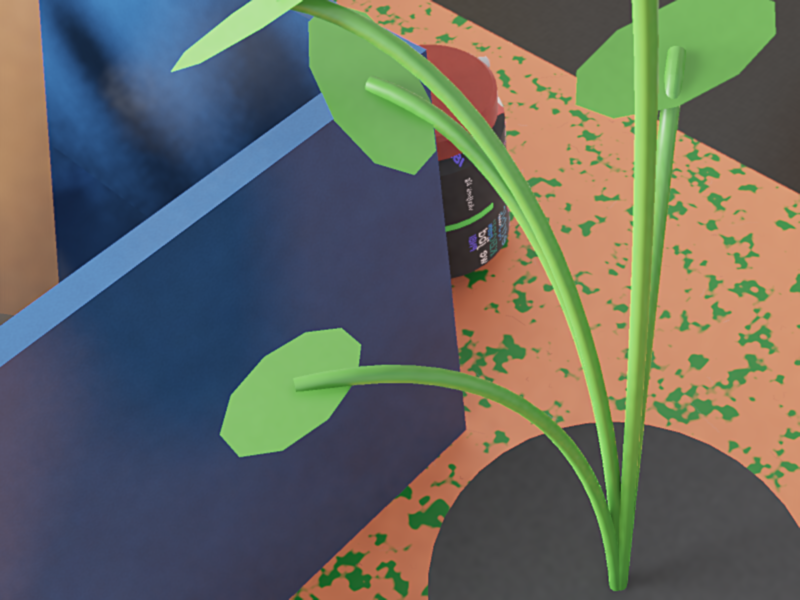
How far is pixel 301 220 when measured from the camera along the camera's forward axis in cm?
36.7

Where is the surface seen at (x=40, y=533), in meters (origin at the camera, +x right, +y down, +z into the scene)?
(-0.109, 0.071, 0.350)

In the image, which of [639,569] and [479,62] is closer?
[639,569]

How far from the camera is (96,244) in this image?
0.64 meters

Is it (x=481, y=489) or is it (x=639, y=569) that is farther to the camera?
(x=481, y=489)

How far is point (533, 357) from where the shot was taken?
0.56 m

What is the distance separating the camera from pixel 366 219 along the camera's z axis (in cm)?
39.3

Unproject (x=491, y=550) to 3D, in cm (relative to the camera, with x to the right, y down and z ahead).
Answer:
(3.0, 8.1, 37.7)

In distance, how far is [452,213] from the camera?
21.86 inches

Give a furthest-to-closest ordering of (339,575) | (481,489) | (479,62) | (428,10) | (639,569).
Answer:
(428,10), (479,62), (339,575), (481,489), (639,569)

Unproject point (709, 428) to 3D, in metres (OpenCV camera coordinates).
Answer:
(0.140, 0.058, 0.526)

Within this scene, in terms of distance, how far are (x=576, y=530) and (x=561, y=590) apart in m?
0.02

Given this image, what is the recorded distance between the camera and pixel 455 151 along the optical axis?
53.1 centimetres

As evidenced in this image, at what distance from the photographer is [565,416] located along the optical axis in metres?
0.54

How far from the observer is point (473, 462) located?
1.728 feet

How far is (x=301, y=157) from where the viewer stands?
35.2 centimetres

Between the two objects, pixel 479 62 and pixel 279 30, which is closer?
pixel 279 30

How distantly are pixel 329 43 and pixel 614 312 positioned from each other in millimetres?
342

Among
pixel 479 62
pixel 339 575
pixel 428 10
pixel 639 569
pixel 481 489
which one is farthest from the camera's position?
pixel 428 10

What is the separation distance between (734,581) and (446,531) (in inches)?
3.63

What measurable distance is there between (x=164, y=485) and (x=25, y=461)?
64mm

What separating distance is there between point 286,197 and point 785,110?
1694mm

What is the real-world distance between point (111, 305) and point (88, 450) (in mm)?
51
